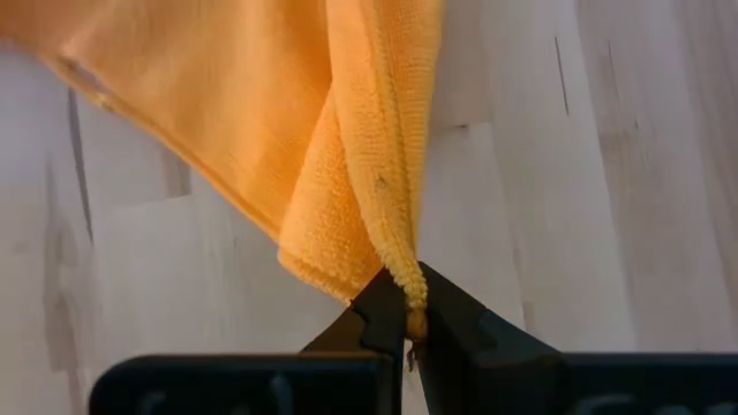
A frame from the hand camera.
The distance from the camera to the cloth seen at [369, 150] is 11 cm.
Comparing point [292, 227] with point [287, 194], the object at greater depth is point [287, 194].
The z-distance from the camera to point [0, 293] is 15 cm.
A straight line from the cloth seen at [369, 150] to point [292, 227] would be 4 cm long.
The range from the camera to point [572, 138] is 16 cm.
The Euclidean distance from point [572, 138] to point [0, 293] measures 25 cm.
The estimated depth of point [438, 249] from the camera is 16 cm.
